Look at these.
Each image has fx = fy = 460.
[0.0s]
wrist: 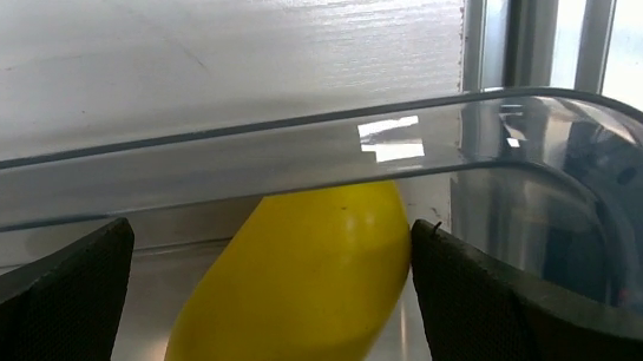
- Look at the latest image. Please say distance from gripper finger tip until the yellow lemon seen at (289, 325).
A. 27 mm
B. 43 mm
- A
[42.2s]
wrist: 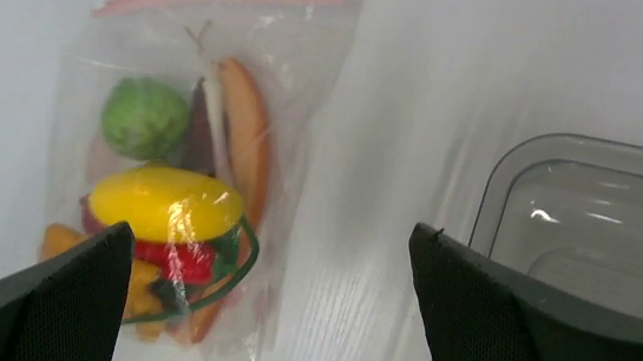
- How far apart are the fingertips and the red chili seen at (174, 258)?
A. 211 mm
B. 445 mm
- A
